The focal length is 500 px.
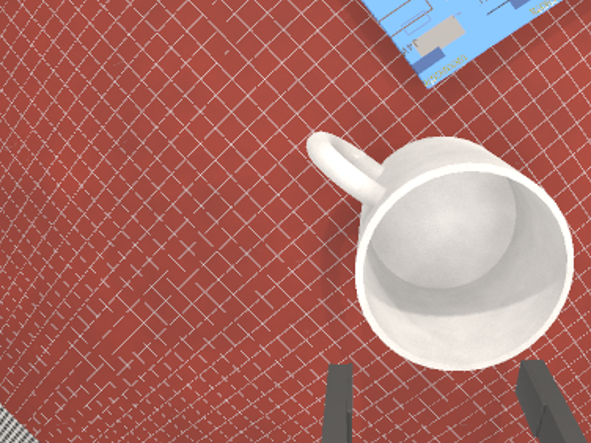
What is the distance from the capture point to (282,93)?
0.254 metres

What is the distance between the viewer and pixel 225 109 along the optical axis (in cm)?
26.1

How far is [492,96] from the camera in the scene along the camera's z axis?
23.7 cm

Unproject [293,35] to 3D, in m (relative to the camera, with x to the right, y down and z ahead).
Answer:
(-0.002, -0.095, 0.245)

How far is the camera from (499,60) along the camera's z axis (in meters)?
0.231

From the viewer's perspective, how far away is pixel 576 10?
0.216 m

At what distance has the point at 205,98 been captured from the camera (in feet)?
0.855

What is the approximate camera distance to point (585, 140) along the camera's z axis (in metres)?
0.234

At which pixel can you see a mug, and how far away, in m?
[451,250], 0.259 m

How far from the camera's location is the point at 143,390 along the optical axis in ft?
1.062
